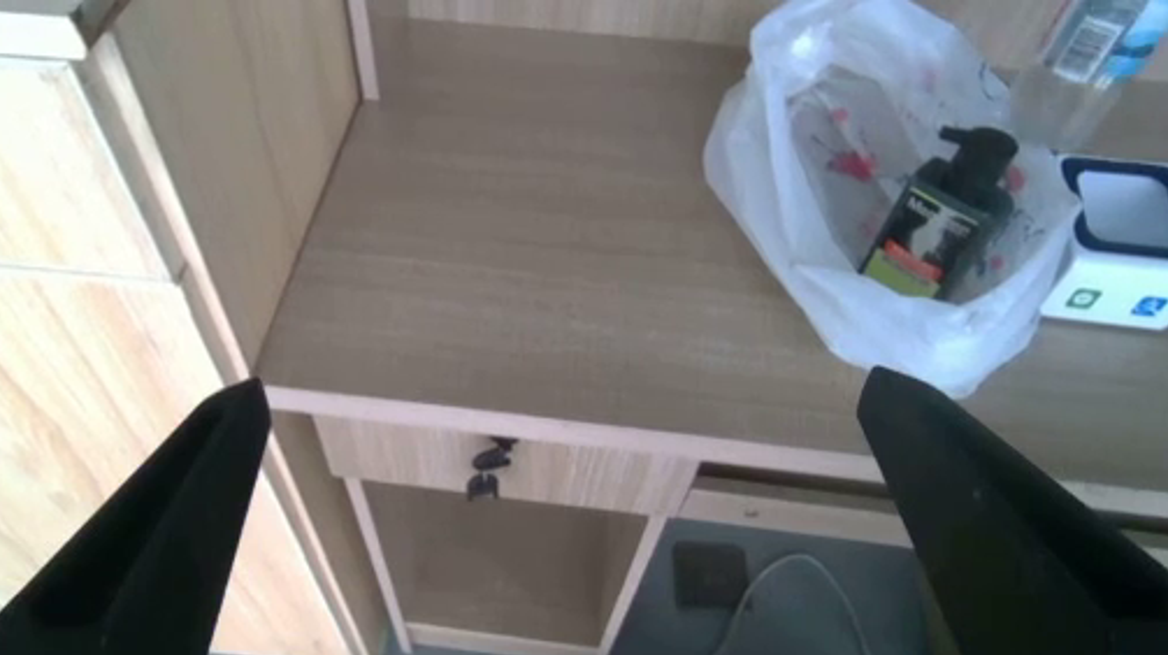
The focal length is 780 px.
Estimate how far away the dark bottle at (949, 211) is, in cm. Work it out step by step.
Real size ≈ 5.7 cm
Edges: (907, 187), (991, 236)
Apparent size = √((991 - 907)² + (236 - 187)²) = 97 px
Distance = focal length · real size / apparent size = 780 · 5.7 / 97 = 45.8 cm
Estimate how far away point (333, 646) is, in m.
0.92
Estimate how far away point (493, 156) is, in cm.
63.2
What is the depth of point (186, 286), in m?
0.41
